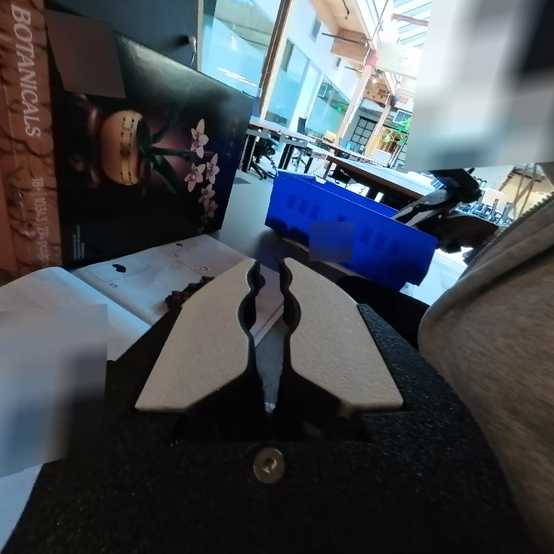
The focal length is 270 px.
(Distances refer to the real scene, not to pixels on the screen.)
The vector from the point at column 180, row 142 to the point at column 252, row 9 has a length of 561 centimeters.
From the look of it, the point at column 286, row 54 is 498 centimeters from the camera.
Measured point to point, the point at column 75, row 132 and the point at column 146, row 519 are 25 centimeters apart.
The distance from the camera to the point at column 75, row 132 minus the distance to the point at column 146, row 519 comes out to 15 centimeters.
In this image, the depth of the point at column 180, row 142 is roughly 28 centimeters.
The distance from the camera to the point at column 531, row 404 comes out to 15 centimeters.
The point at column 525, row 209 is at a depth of 431 centimeters.
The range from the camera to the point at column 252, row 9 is 418 centimeters.
